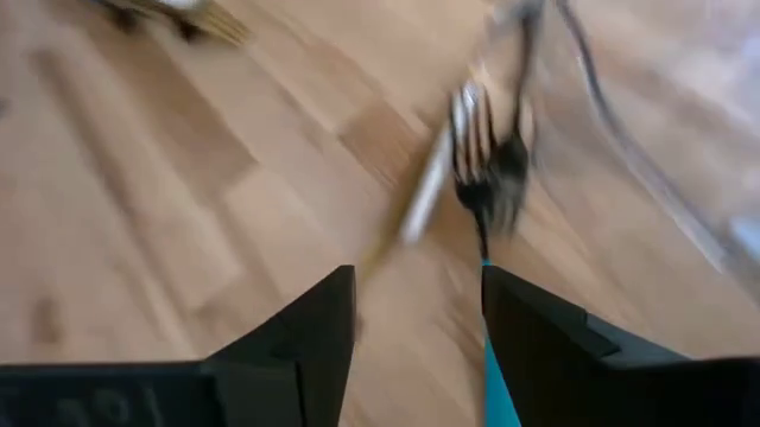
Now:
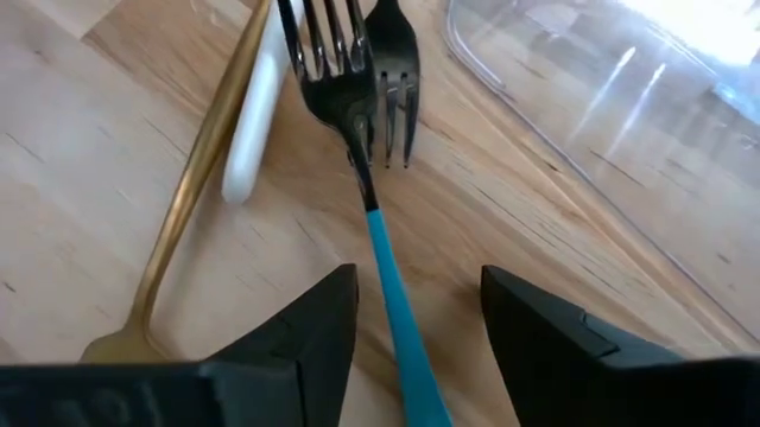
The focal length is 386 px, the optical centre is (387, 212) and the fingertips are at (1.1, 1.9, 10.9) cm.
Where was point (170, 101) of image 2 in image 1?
[378, 180]
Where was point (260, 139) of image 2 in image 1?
[428, 210]
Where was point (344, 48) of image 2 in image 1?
[483, 158]
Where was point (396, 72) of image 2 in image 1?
[510, 179]
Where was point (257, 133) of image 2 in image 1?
[427, 206]
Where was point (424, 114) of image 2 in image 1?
[528, 208]
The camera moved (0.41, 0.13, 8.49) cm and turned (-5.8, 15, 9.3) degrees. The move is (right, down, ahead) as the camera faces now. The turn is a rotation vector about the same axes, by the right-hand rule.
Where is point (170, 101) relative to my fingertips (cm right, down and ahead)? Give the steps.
Same point in image 1: (378, 180)
Lens distortion: small
Without the rotation = (378, 180) rotated by (5.8, -15, -9.3) degrees = (265, 148)
Parallax in x = 265 − 170 = 95 px
Pixels from centre = 265 − 387 = -122 px
Depth = (focal length × move right − pixels from centre × move ahead) ÷ parallax = (386 × 0.41 − (-122) × 8.49) ÷ 95 = (158.26 − (-1035.78)) ÷ 95 = 1194.04 ÷ 95 = 12.6 cm
Right of the camera = (x − centre x) × depth ÷ focal length = (170 − 387) × 12.6 ÷ 386 = -7.1 cm
Down from the camera = (y − centre y) × depth ÷ focal length = (101 − 212) × 12.6 ÷ 386 = -3.6 cm
From the fingertips = (right, down, depth) − fingertips = (-7.1, -3.6, 12.6) − (1.1, 1.9, 10.9) = (-8.2, -5.5, 1.7) cm
Between the fingers? no
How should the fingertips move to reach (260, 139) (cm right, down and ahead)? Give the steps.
Same point in image 1: (428, 210)
Lens distortion: small
Without the rotation = (428, 210) rotated by (5.8, -15, -9.3) degrees = (322, 172)
Parallax in x = 322 − 260 = 62 px
Pixels from centre = 322 − 387 = -65 px
Depth = (focal length × move right − pixels from centre × move ahead) ÷ parallax = (386 × 0.41 − (-65) × 8.49) ÷ 62 = (158.26 − (-551.85)) ÷ 62 = 710.11 ÷ 62 = 11.5 cm
Right of the camera = (x − centre x) × depth ÷ focal length = (260 − 387) × 11.5 ÷ 386 = -3.8 cm
Down from the camera = (y − centre y) × depth ÷ focal length = (139 − 212) × 11.5 ÷ 386 = -2.2 cm
From the fingertips = (right, down, depth) − fingertips = (-3.8, -2.2, 11.5) − (1.1, 1.9, 10.9) = (-4.9, -4.1, 0.6) cm
Between the fingers? no
